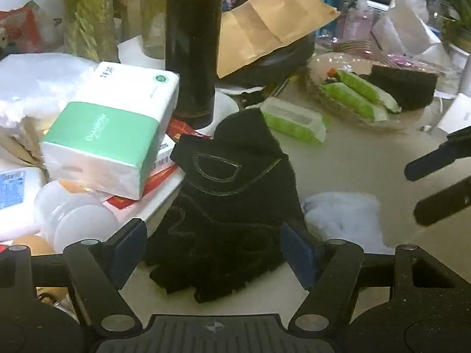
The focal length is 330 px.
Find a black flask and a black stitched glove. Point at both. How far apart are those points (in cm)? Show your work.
Black flask: at (195, 33), depth ≈ 34.8 cm
Black stitched glove: at (229, 208), depth ≈ 26.8 cm
Gap across the image ≈ 18.1 cm
Depth gap = 34.8 − 26.8 = 8.0 cm
Total distance = √(gap across the image² + depth gap²) = √(18.1² + 8.0²) = 19.8 cm
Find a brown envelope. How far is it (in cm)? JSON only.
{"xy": [270, 24], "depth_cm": 45.8}
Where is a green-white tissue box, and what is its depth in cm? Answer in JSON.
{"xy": [115, 130], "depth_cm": 26.2}
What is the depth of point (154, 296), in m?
0.236
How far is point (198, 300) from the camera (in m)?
0.233
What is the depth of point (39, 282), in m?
0.086
